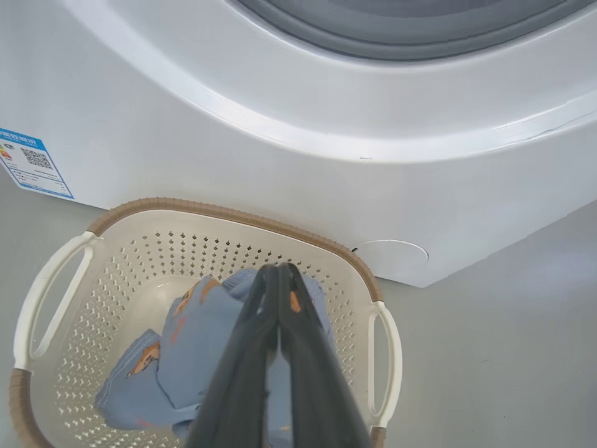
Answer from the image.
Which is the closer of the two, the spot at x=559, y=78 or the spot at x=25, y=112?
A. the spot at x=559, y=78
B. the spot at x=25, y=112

A. the spot at x=559, y=78

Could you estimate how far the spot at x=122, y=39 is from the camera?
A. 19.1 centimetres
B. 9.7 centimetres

A. 19.1 centimetres

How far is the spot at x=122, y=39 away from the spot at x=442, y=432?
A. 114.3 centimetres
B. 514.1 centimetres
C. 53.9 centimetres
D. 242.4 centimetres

C. 53.9 centimetres

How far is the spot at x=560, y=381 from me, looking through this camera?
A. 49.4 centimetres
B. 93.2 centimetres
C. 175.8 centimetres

A. 49.4 centimetres

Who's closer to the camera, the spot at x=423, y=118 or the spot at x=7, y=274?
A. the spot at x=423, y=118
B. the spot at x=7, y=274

A. the spot at x=423, y=118

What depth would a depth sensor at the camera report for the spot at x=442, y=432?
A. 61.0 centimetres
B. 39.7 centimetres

B. 39.7 centimetres

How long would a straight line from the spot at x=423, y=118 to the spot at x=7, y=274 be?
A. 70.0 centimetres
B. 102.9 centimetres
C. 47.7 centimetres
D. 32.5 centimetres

C. 47.7 centimetres

